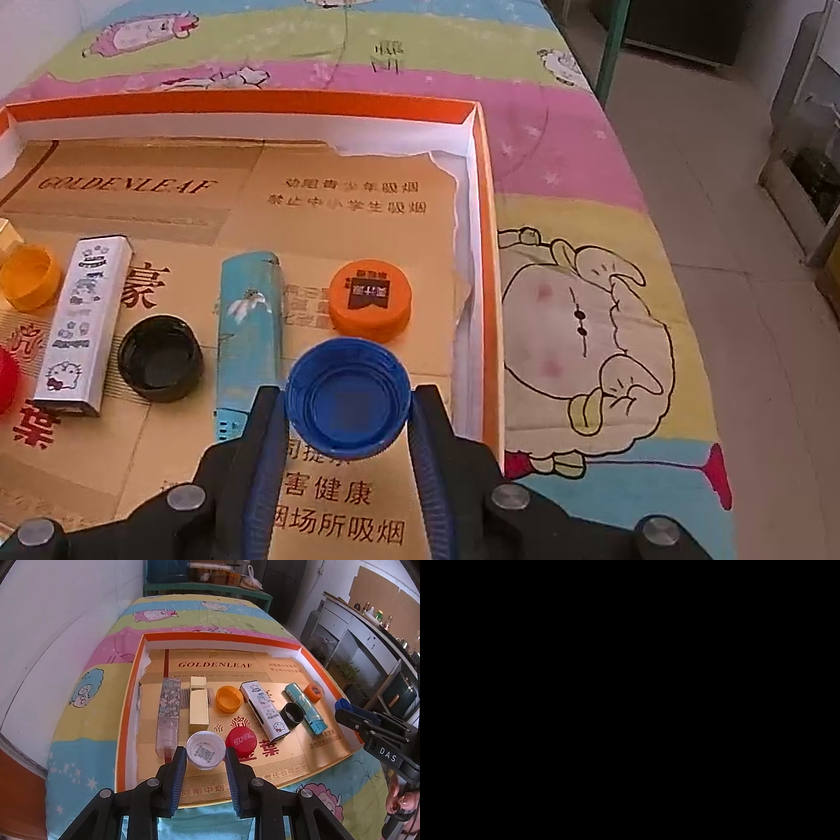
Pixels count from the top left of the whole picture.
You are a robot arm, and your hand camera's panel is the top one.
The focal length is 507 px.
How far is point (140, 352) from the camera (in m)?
0.166
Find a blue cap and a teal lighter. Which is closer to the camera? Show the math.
Blue cap: at (350, 396), depth ≈ 12.8 cm
Teal lighter: at (247, 329), depth ≈ 16.9 cm
Comparison: 12.8 < 16.9
Closer to the camera: blue cap
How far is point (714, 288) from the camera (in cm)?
84.9
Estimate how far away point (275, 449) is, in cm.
10.2
